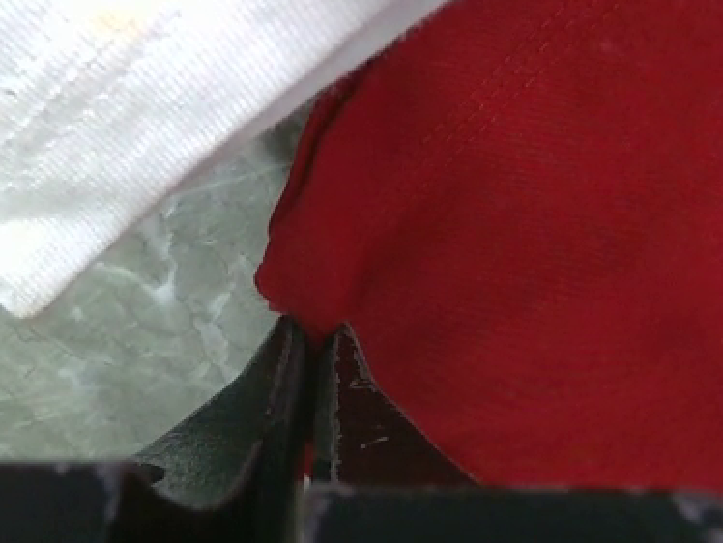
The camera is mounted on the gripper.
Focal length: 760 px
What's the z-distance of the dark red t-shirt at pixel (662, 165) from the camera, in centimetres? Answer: 16.4cm
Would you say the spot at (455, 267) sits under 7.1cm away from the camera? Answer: nope
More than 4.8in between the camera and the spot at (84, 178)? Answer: nope
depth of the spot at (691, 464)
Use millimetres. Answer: 187mm
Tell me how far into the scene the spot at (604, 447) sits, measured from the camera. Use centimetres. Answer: 18.4cm
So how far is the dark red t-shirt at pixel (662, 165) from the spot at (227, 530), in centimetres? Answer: 14.2cm
